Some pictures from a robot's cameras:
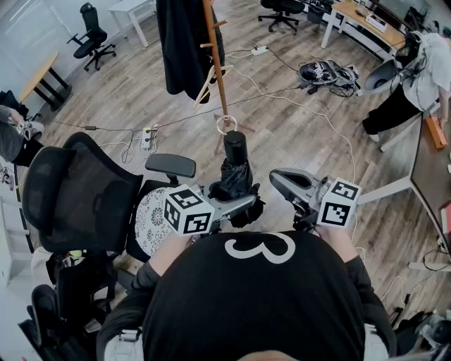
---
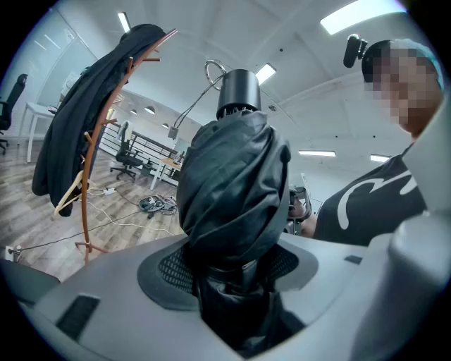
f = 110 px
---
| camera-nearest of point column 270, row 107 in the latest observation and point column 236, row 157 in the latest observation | Point column 236, row 157 in the latest observation |
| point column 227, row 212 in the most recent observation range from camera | 7.0 cm |
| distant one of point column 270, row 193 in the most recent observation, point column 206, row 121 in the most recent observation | Point column 206, row 121 in the most recent observation |
